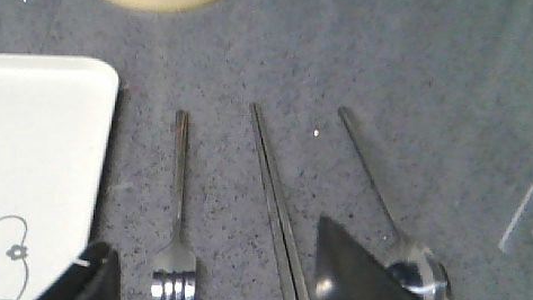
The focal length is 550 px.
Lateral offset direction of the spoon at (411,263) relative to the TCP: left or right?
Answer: It's right for the spoon at (411,263).
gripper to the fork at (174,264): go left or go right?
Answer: Left, as far as I can tell.
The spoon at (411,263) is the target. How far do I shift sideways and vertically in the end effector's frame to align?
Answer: It's 11.6 centimeters right and 12.1 centimeters down.
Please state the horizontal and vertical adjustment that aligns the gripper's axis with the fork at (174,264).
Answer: You'd move 2.4 centimeters left and 11.1 centimeters down.
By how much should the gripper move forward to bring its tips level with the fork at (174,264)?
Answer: Close to 16.8 centimeters.
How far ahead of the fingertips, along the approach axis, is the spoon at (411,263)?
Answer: Something like 18.5 centimeters.
